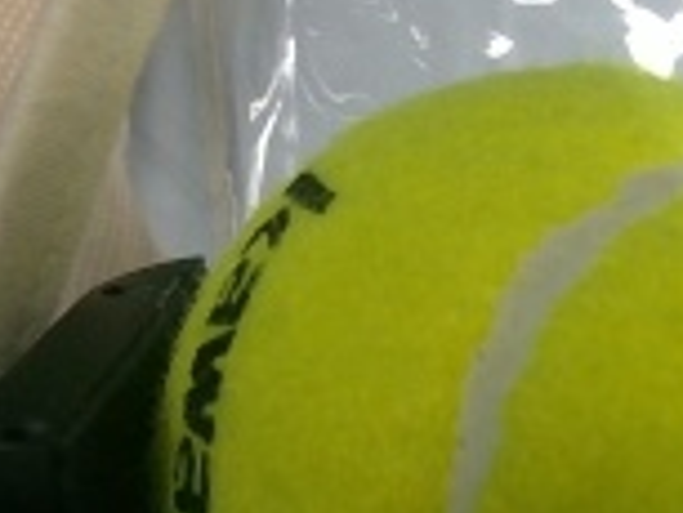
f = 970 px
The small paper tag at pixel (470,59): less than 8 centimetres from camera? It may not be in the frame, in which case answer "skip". skip
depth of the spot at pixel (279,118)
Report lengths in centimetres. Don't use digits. thirty-one centimetres
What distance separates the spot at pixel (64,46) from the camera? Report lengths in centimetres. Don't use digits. nine centimetres
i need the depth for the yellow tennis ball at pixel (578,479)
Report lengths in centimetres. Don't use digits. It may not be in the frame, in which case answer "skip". six centimetres
